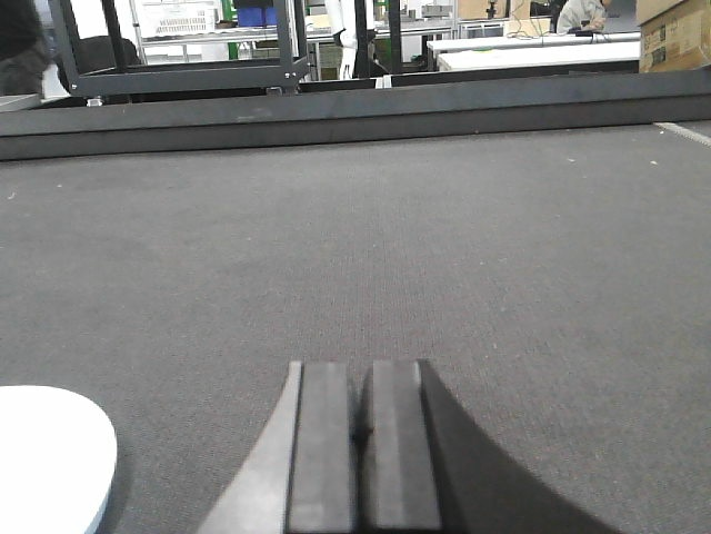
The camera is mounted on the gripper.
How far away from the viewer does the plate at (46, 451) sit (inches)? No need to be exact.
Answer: 12 inches.
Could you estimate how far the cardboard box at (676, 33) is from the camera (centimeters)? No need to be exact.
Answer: 93 centimeters.
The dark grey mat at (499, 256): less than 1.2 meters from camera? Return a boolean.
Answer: True
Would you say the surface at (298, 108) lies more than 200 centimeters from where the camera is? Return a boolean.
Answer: False
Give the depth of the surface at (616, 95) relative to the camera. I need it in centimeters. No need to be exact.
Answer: 89 centimeters.
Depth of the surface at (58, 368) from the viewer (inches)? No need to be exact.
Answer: 15 inches.
